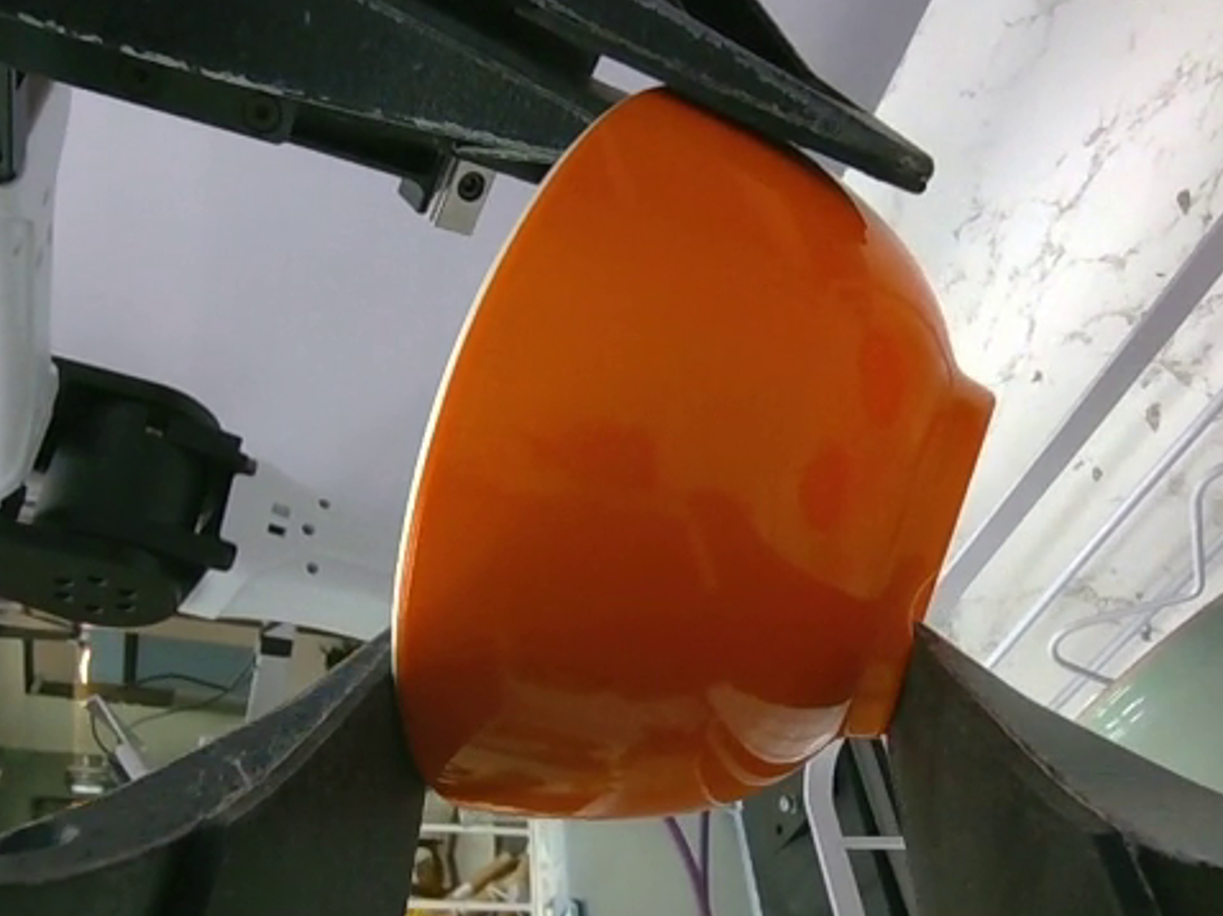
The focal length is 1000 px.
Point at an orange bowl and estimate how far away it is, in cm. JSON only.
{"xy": [712, 423], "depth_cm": 11.5}
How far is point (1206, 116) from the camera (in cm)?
38.3
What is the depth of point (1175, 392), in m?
0.373
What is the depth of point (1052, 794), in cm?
8.3
